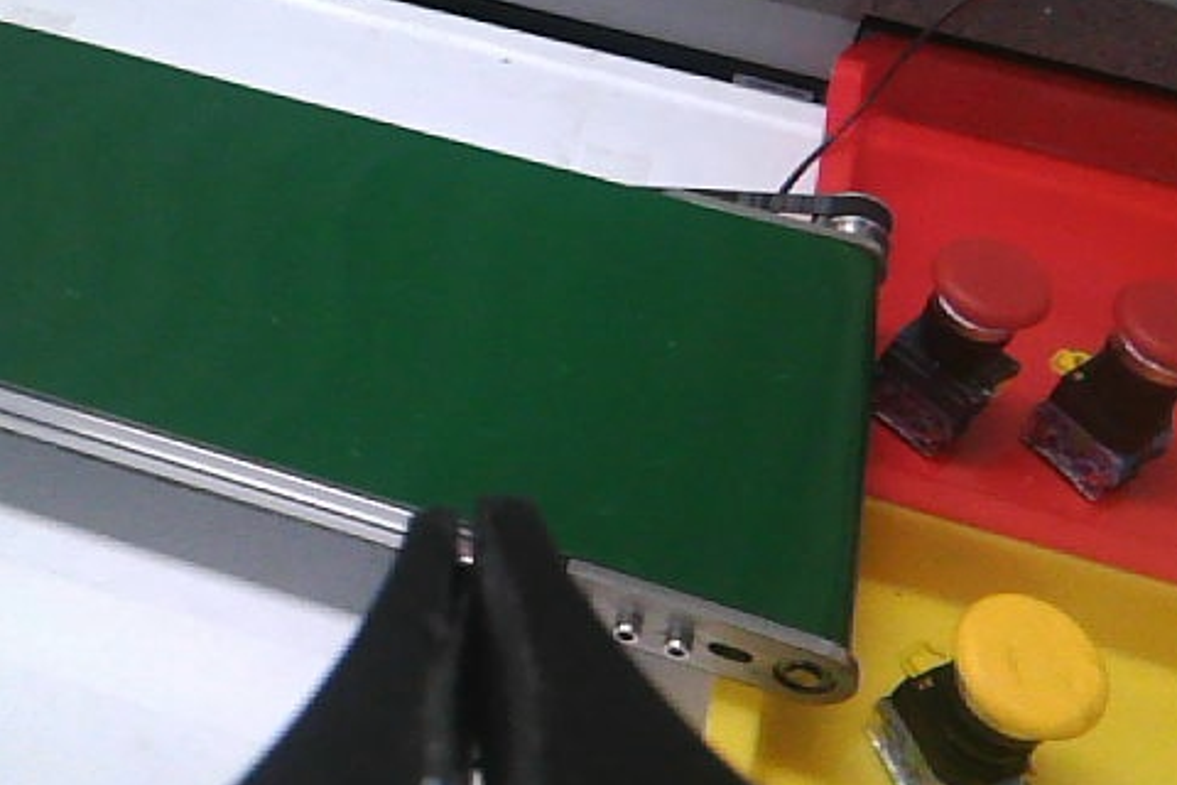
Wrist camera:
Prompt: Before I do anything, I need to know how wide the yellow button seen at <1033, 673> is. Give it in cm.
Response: approx. 3.6 cm

